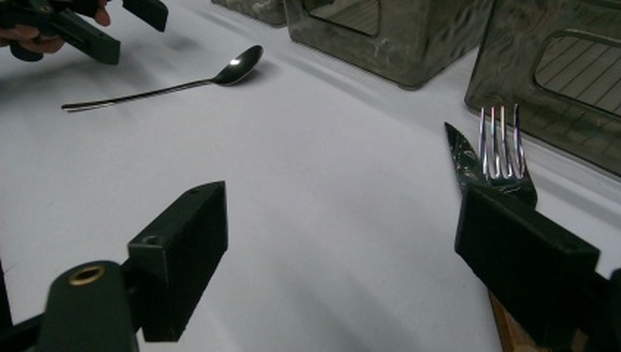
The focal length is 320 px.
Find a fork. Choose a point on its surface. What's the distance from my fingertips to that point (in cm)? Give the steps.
Where the fingertips would meet: pixel (335, 194), depth ≈ 11.2 cm
Fork: pixel (506, 172), depth ≈ 17.4 cm
Forward = object depth - fingertip depth = 17.4 - 11.2 = 6.2 cm
Right of the fingertips ≈ 9.9 cm
Down from the fingertips ≈ -0.9 cm
Distance = √(forward² + right² + down²) = √(6.2² + 9.9² + (-0.9)²) = 11.7 cm
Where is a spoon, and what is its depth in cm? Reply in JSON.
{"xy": [238, 69], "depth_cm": 26.7}
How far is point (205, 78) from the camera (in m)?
0.29
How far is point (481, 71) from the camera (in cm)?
18.8
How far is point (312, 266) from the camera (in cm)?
15.3
